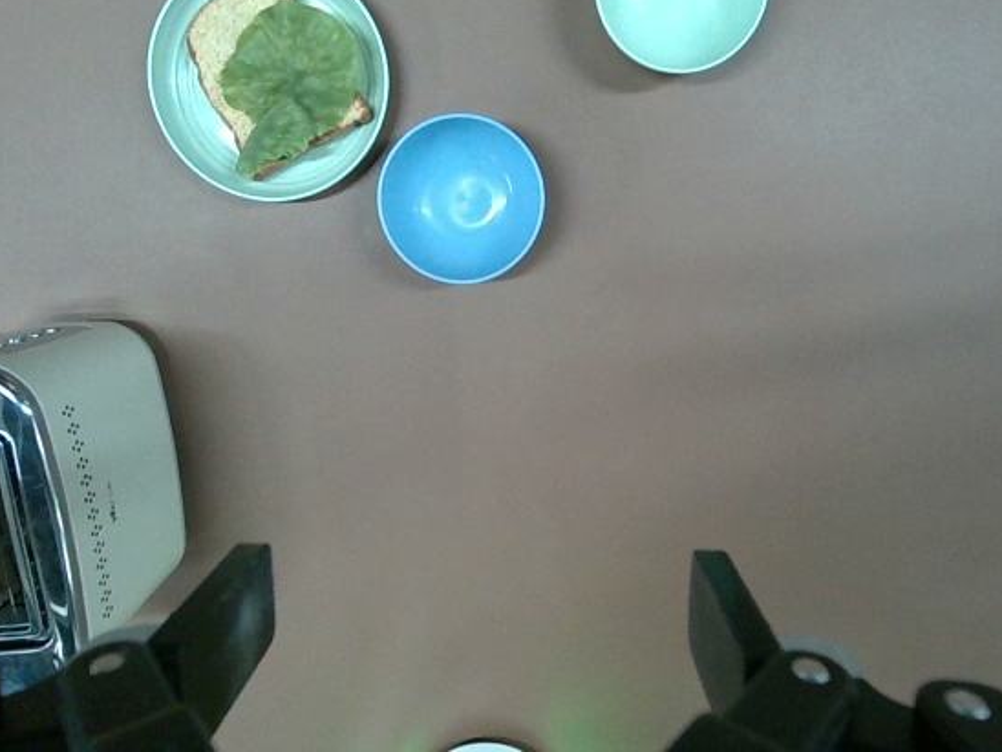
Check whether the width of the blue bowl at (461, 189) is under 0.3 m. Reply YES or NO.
YES
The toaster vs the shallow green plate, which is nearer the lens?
toaster
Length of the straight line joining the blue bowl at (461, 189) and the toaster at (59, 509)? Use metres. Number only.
0.380
